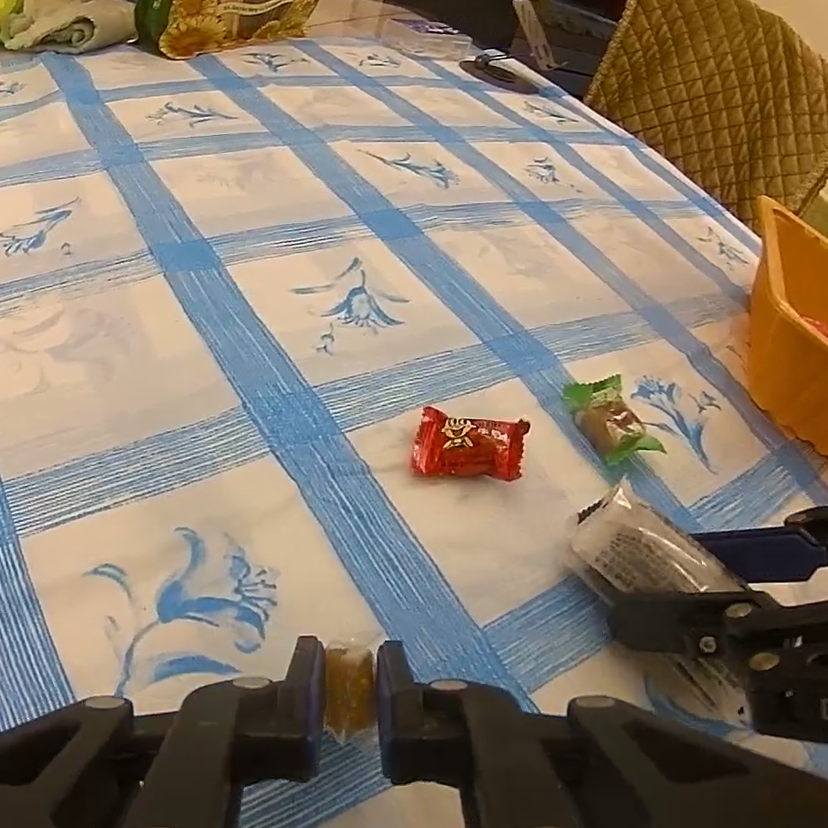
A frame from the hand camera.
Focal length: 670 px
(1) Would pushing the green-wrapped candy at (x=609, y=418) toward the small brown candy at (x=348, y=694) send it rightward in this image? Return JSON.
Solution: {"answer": "no"}
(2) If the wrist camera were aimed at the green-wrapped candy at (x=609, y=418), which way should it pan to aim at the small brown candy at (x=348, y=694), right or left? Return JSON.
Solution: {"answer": "left"}
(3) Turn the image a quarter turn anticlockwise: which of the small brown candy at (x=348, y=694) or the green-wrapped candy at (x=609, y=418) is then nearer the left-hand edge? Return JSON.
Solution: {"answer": "the green-wrapped candy"}
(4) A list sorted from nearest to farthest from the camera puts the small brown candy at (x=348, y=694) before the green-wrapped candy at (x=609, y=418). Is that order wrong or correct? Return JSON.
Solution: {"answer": "correct"}
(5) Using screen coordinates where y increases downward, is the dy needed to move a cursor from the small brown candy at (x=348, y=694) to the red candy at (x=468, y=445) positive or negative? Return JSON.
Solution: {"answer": "negative"}
